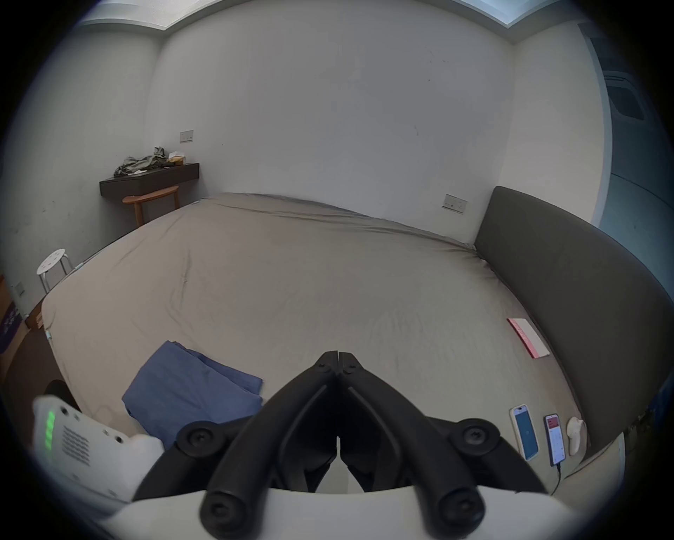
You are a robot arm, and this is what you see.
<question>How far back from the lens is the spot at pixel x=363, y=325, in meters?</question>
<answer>Approximately 0.483 m.</answer>
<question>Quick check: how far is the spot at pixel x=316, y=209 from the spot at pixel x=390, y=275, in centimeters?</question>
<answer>Approximately 73.6 cm.</answer>
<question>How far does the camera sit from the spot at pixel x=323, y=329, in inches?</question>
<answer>Approximately 17.7 in.</answer>
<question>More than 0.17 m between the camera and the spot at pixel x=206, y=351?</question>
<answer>Yes.</answer>
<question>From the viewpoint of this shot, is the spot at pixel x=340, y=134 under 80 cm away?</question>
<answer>No.</answer>
